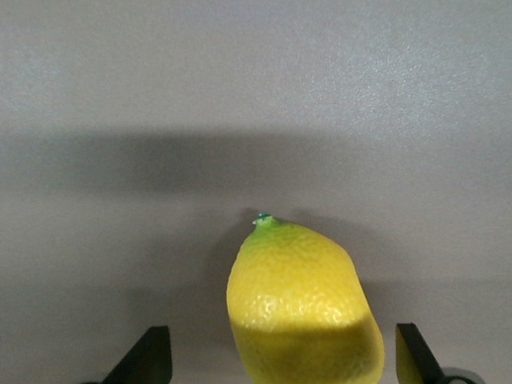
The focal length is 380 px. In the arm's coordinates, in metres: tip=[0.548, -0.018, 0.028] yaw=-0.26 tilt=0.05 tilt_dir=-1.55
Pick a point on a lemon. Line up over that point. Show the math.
Lemon: at (298, 299)
Going straight down, the gripper lands at: (284, 330)
Error right in the picture ≈ 0.007 m
Error up in the picture ≈ 0.024 m
Picture right, in the arm's axes = (cos(yaw), sin(yaw)) = (cos(-0.26), sin(-0.26)) = (0.966, -0.257)
Picture up, in the arm's axes = (-sin(yaw), cos(yaw)) = (0.257, 0.966)
Move = error right × picture right + error up × picture up = 0.007 × (0.966, -0.257) + 0.024 × (0.257, 0.966) = (0.013, 0.021) m
Target = tip + move = (0.548, -0.018) + (0.013, 0.021) = (0.561, 0.003) m
Length of the move = √(0.013² + 0.021²) = 0.025 m
Already lined up (within 0.02 m)? 0.025 ≥ 0.02, so no
